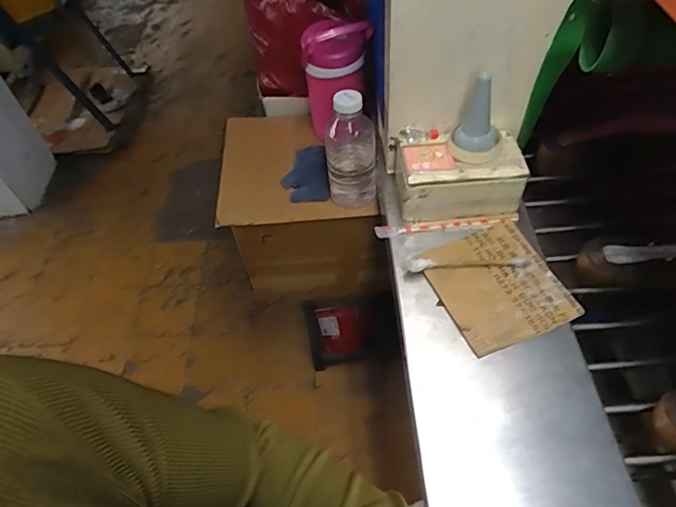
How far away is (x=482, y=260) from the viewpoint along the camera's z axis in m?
0.764

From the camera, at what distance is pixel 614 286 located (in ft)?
2.521

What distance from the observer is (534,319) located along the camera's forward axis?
696mm

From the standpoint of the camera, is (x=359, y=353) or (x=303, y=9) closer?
(x=303, y=9)

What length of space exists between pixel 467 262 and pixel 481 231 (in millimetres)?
81

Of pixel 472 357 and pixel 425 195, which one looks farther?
pixel 425 195

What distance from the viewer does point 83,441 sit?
0.187m

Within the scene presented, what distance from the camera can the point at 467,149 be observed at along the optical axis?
795 millimetres

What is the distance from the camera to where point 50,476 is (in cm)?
17.3

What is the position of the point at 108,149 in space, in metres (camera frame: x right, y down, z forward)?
(-1.092, -0.495, 2.301)

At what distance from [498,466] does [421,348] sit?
6.81 inches

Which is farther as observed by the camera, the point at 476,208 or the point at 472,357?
the point at 476,208

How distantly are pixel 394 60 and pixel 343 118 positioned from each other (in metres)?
0.150

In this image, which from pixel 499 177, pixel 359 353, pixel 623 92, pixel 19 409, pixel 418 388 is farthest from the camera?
pixel 359 353

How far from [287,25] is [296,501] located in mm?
1000

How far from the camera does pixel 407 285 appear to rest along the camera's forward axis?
762mm

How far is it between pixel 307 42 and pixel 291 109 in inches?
12.77

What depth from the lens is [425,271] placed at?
0.750 metres

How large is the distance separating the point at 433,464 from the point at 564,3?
645 millimetres

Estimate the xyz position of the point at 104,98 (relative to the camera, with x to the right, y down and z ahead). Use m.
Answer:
(-1.245, -0.826, 2.578)

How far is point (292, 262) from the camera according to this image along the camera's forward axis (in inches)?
42.68

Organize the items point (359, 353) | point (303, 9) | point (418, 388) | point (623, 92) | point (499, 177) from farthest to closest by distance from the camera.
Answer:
point (359, 353) > point (303, 9) > point (623, 92) > point (499, 177) > point (418, 388)

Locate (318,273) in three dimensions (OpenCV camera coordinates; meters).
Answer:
(-0.045, 0.047, 1.128)
